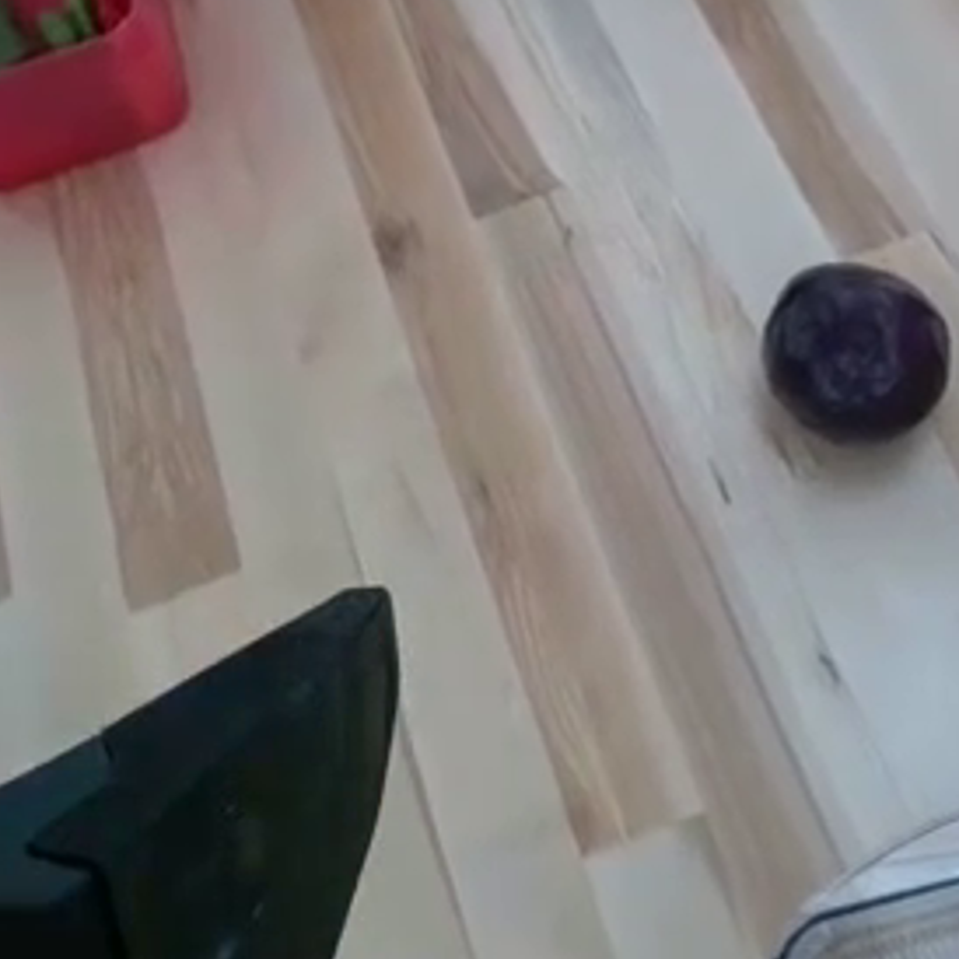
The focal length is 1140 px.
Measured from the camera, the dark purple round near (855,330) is 38.6 centimetres away.
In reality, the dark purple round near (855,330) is 6.5 centimetres wide.
